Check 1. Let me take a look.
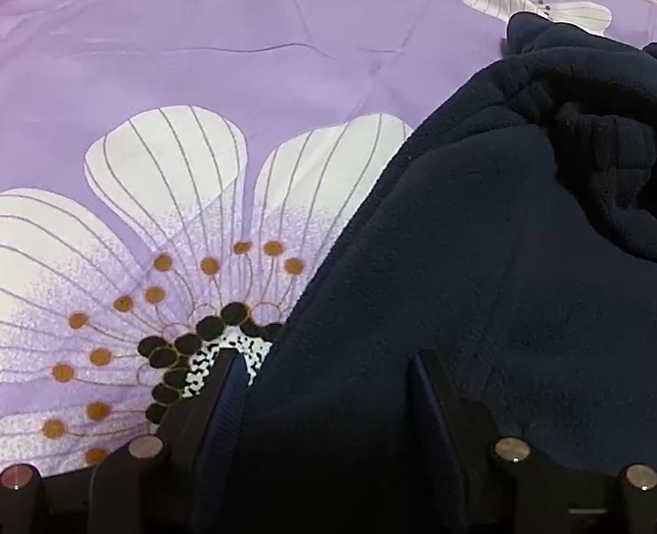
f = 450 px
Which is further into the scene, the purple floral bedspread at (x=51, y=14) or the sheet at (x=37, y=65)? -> the purple floral bedspread
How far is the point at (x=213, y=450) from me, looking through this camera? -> It's 78 mm away.
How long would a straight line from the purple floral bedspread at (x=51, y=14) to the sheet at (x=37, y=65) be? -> Around 80 mm.
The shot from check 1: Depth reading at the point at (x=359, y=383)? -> It's roughly 98 mm from the lens.
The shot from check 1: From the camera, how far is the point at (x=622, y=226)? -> Somewhere near 146 mm.
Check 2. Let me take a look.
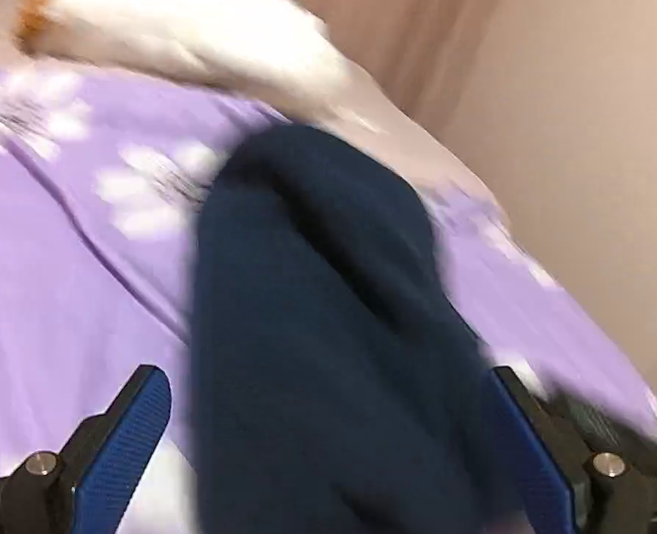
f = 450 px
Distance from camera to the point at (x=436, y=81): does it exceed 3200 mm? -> Nope
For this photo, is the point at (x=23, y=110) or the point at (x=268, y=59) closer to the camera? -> The closer one is the point at (x=23, y=110).
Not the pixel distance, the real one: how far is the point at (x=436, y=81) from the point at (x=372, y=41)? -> Approximately 295 mm.
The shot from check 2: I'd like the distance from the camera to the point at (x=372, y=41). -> 1340 mm or so.
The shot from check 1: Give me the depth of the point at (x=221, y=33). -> About 217 mm from the camera.
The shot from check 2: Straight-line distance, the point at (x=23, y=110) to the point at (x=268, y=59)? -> Around 381 mm, point to point.
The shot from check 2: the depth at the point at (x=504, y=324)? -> The depth is 529 mm.
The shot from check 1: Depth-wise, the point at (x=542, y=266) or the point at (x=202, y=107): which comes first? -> The point at (x=542, y=266), it seems.
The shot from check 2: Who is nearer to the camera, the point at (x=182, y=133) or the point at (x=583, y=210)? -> The point at (x=182, y=133), I think.
